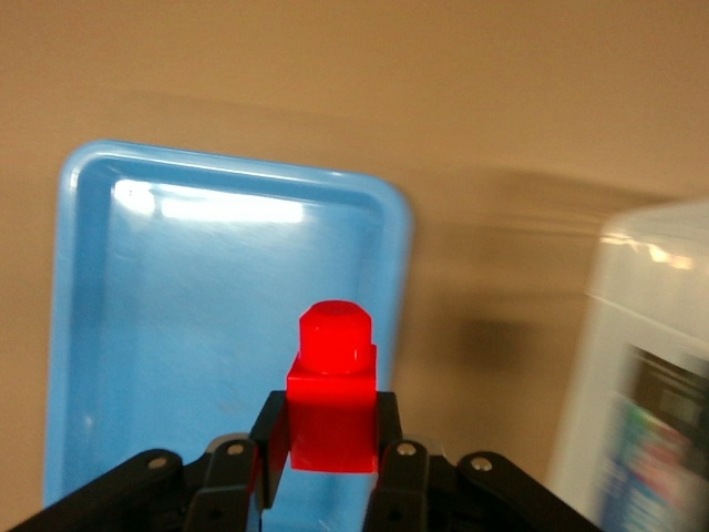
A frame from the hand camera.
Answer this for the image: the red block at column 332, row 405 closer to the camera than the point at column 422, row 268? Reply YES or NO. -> YES
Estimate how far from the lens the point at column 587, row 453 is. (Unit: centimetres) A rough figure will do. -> That's 32cm.
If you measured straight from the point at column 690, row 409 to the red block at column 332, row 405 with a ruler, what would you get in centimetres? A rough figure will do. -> Somewhere around 19cm.
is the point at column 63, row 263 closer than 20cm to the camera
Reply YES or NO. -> NO
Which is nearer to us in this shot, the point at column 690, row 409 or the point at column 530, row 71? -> Closer: the point at column 690, row 409
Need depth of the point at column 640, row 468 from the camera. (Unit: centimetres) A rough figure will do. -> The camera is 24cm from the point at column 640, row 468.
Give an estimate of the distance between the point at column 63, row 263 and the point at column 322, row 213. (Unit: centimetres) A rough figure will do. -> 21cm or so.
